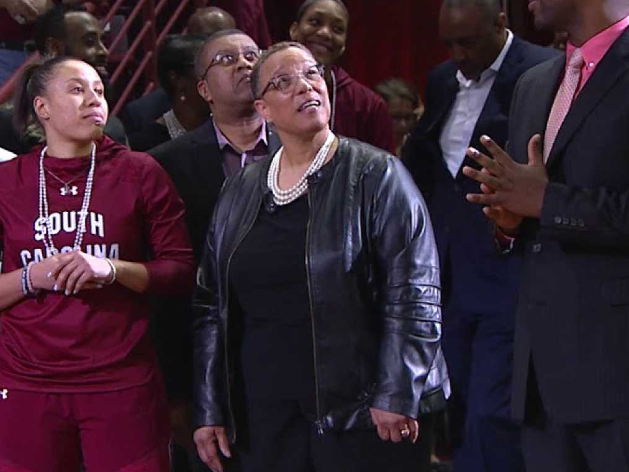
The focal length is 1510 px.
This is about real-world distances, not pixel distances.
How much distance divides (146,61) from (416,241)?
3.45 meters

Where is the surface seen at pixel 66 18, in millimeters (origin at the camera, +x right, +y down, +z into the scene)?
(-879, -774, 5325)

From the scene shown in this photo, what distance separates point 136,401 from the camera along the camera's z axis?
13.2 ft

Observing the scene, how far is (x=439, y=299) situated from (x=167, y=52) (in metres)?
1.95

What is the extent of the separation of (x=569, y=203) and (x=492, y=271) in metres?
1.75

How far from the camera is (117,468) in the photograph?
400 centimetres

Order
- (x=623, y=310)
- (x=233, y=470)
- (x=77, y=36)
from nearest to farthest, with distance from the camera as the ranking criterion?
(x=623, y=310) < (x=233, y=470) < (x=77, y=36)

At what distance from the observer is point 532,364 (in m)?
3.74

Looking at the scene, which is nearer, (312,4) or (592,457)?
(592,457)

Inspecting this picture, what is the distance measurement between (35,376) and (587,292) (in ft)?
4.78

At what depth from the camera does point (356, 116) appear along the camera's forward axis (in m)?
5.56

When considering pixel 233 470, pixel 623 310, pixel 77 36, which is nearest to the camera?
pixel 623 310

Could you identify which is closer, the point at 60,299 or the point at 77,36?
the point at 60,299

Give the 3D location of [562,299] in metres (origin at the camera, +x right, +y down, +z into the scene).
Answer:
(0.59, 0.15, 3.66)

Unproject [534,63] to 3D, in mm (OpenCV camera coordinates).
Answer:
(781, -614, 5454)

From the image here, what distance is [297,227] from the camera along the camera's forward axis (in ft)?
13.1

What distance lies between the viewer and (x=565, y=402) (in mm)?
3641

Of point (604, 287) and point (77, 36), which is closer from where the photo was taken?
point (604, 287)

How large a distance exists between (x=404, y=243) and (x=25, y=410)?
109 centimetres

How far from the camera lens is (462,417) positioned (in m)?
5.43

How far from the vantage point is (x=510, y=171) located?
11.8 ft

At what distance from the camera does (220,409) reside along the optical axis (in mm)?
4065

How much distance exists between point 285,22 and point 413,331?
653cm
